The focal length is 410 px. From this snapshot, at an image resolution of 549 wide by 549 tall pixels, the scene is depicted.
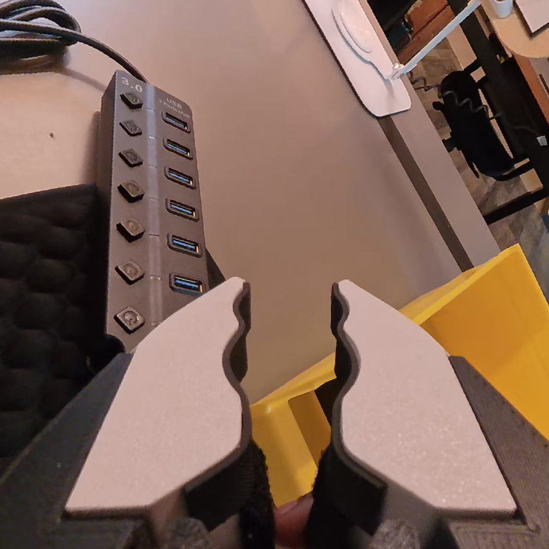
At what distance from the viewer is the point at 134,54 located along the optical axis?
28.9 cm

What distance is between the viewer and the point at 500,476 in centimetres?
6.3

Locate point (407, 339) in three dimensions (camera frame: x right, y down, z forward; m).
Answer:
(0.033, 0.017, 0.096)

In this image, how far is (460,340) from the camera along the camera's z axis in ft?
1.288

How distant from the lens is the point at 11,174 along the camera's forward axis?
0.204 metres

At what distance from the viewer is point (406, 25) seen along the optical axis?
2.419 m

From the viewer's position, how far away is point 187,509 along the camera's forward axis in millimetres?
63

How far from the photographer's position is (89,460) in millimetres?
69

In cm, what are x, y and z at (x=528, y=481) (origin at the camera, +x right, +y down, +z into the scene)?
(4.2, 3.5, 6.3)

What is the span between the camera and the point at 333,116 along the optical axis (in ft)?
1.451

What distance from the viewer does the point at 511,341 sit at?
1.191 feet

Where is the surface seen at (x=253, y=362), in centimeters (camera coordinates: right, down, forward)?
(-1.2, 5.7, 25.1)
